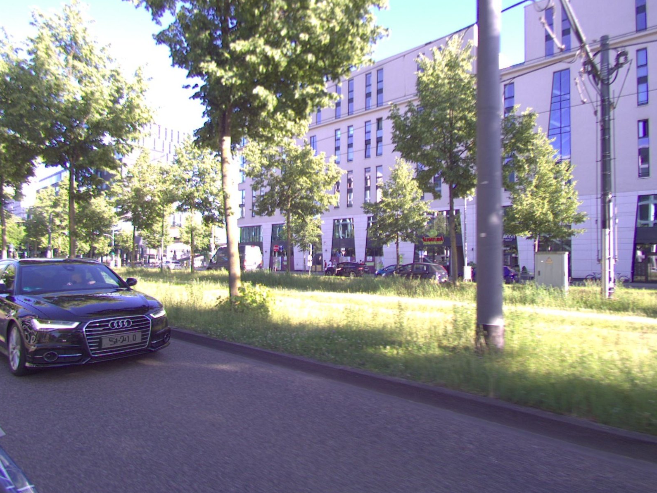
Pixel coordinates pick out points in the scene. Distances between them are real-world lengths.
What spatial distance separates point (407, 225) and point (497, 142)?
25441 mm

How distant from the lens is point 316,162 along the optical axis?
80.5 feet

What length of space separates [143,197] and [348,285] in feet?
82.0

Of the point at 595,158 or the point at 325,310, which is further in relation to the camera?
the point at 595,158

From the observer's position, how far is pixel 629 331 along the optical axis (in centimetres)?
770

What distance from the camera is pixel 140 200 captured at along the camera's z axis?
34408mm

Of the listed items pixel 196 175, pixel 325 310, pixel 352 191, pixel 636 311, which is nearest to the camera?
pixel 325 310

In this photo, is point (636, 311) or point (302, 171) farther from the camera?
point (302, 171)

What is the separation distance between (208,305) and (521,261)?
3579 cm

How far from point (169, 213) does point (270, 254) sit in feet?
36.6

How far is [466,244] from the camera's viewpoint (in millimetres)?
42319

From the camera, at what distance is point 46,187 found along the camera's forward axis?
4878 cm

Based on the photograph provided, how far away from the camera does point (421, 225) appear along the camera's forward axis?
30773 millimetres

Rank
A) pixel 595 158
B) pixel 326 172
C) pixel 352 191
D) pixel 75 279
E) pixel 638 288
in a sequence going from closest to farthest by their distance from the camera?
pixel 75 279 → pixel 638 288 → pixel 326 172 → pixel 595 158 → pixel 352 191

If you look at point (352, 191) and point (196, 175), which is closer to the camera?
point (196, 175)

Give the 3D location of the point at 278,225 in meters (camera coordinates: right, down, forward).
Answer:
(-7.42, -3.02, 61.06)

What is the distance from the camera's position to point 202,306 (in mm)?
8765

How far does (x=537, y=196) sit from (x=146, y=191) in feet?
103

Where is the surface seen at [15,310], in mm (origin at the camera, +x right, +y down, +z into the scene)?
(-4312, 863, 5585)

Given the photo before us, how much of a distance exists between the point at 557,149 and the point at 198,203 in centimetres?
2453

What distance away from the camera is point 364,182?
5116cm

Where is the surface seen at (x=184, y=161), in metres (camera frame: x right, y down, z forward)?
(-10.27, -5.90, 29.16)

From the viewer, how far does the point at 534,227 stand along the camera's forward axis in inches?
1014
